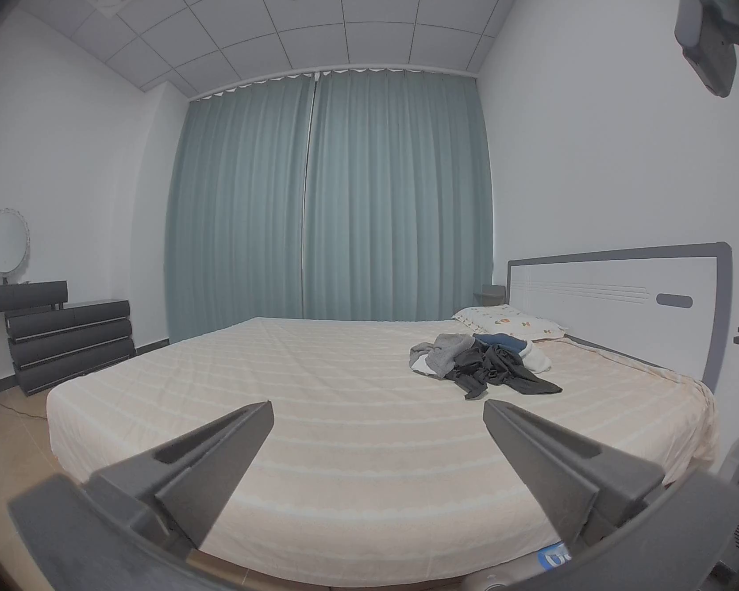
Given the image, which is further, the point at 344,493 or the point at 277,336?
the point at 277,336

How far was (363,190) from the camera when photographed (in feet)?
6.20

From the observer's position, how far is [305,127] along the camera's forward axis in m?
1.84

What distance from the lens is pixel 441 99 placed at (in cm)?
178.6

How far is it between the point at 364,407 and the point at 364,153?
203.6 cm

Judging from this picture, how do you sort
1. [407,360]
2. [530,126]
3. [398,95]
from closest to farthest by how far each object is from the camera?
[407,360], [530,126], [398,95]

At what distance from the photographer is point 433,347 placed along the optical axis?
0.81 meters

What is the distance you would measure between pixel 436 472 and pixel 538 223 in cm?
155.5

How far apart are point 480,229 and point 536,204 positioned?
68.0 cm

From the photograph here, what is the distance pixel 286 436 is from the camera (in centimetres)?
40.9

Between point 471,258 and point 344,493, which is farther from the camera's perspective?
point 471,258

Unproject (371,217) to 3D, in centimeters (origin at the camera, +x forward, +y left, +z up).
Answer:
(191.0, -1.1, 66.5)

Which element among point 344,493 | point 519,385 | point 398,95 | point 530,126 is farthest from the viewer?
point 398,95

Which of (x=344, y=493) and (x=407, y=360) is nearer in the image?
(x=344, y=493)

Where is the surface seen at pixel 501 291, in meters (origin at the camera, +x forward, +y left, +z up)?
(1.714, -1.074, 0.033)

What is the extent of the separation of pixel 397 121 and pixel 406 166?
48.7 cm

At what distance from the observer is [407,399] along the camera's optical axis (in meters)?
0.57

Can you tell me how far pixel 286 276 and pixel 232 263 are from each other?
579 millimetres

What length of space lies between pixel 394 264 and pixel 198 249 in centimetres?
195.6

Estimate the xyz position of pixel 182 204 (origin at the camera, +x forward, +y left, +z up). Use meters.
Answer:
(1.942, 1.989, 0.963)

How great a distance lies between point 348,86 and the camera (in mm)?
1800

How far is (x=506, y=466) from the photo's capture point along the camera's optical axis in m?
0.30

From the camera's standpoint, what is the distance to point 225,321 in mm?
2027
